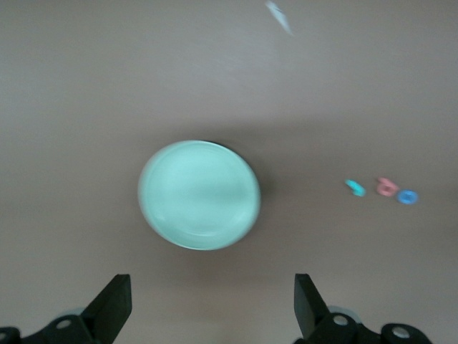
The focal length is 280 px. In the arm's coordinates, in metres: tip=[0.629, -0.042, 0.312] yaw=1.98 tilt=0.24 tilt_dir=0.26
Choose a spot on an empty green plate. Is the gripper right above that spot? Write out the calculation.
Empty green plate: pixel (199, 195)
Spot straight below the gripper: (231, 153)
Offset right in the picture ~ -0.059 m
Offset up in the picture ~ -0.077 m
Picture right, in the arm's axes = (cos(yaw), sin(yaw)) = (cos(1.98), sin(1.98)) = (-0.398, 0.917)
Picture up, in the arm's axes = (-sin(yaw), cos(yaw)) = (-0.917, -0.398)
Move = offset right * picture right + offset up * picture up = -0.059 * (-0.398, 0.917) + (-0.077) * (-0.917, -0.398) = (0.094, -0.023) m
New position = tip + move = (0.629, -0.042) + (0.094, -0.023) = (0.723, -0.065) m
Distance to move = sqrt(0.094**2 + (-0.023)**2) = 0.097 m
Lined up (within 0.02 m)? 0.097 >= 0.02, so no
